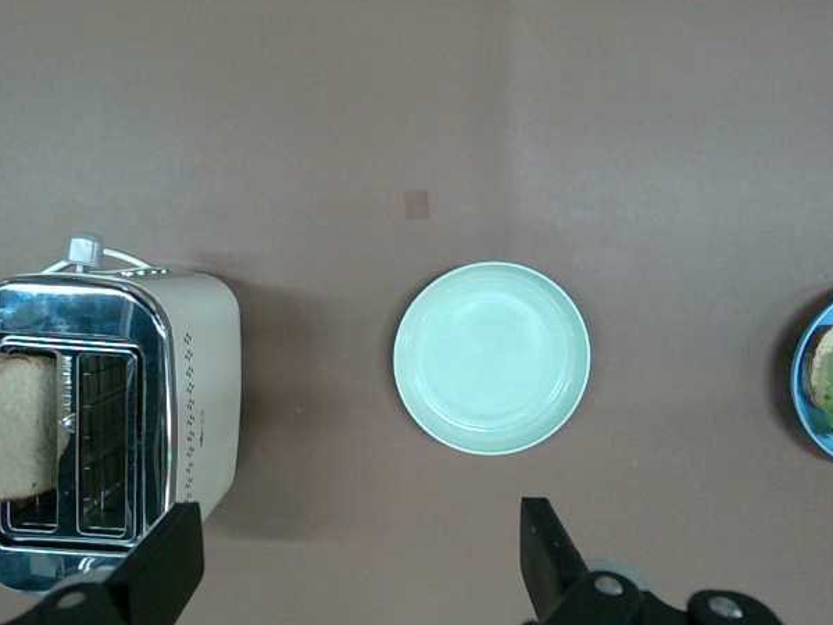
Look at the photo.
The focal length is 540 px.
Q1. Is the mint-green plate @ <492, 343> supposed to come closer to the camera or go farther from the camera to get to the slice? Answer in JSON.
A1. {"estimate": "closer"}

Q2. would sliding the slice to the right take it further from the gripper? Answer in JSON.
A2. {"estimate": false}

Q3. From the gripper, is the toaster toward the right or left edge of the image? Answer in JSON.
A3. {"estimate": "left"}

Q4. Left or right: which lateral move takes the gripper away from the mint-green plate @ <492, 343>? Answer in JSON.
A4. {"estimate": "left"}

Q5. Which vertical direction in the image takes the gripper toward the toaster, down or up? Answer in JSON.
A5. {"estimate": "up"}

